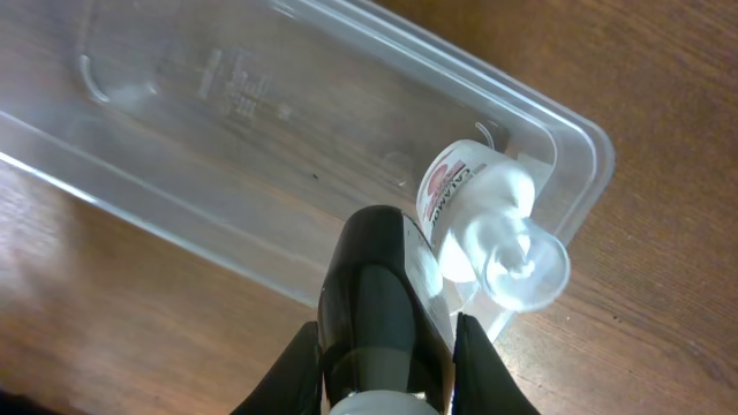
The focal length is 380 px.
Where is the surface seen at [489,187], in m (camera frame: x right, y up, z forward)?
(0.054, 0.008, 0.164)

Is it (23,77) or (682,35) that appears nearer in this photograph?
(682,35)

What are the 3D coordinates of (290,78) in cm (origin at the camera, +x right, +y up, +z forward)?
(-5.1, 8.6, 25.1)

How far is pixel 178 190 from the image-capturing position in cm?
27.9

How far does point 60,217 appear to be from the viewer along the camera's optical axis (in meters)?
0.292

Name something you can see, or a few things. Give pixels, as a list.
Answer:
- clear cap (526,265)

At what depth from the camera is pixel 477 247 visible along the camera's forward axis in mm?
152

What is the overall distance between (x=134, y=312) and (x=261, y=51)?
0.782ft

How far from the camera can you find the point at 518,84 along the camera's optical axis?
24.3 cm

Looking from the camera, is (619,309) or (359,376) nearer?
(359,376)

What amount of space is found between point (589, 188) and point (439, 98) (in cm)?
12.2

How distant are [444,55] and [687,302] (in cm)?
25.6

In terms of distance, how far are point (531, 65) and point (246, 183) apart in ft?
0.691

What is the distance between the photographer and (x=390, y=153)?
0.261m

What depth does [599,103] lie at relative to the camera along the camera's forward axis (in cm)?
24.3

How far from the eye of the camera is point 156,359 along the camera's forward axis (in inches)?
12.74

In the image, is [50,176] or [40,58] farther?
[50,176]

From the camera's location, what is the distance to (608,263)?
10.71 inches
